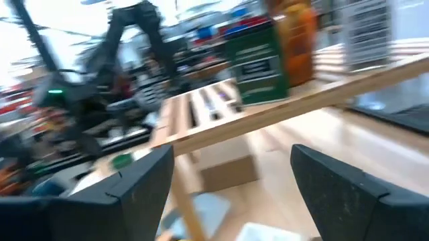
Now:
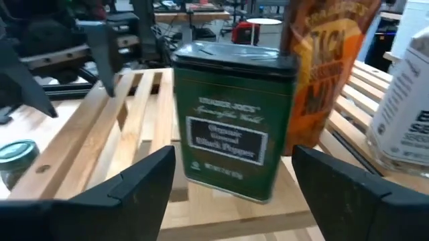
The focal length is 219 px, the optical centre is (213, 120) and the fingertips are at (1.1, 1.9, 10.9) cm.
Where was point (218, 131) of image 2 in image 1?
[251, 66]
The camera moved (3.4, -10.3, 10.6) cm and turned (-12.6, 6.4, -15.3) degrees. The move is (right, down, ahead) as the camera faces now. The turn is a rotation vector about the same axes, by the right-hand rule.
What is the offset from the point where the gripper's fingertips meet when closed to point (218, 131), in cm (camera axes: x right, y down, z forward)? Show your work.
Match in image 1: (251, 66)
Lens distortion: small
Without the rotation = (251, 66) rotated by (12.6, -6.4, 15.3) degrees = (249, 23)
Disparity in y = 23 - 131 = -108 px
Pixels from centre = 23 - 120 = -97 px
Depth = (focal length × move down - pixels from centre × move ahead) / disparity = (219 × (-10.3) - (-97) × 10.6) / (-108) = (-2255.7 - (-1028.2)) / (-108) = -1227.5 / (-108) = 11.4 cm
Right of the camera = (x - centre x) × depth / focal length = (218 - 213) × 11.4 / 219 = 0.3 cm
Down from the camera = (y - centre y) × depth / focal length = (131 - 120) × 11.4 / 219 = 0.6 cm
From the fingertips = (right, down, depth) - fingertips = (0.3, 0.6, 11.4) - (1.1, 1.9, 10.9) = (-0.8, -1.3, 0.5) cm
Between the fingers? maybe
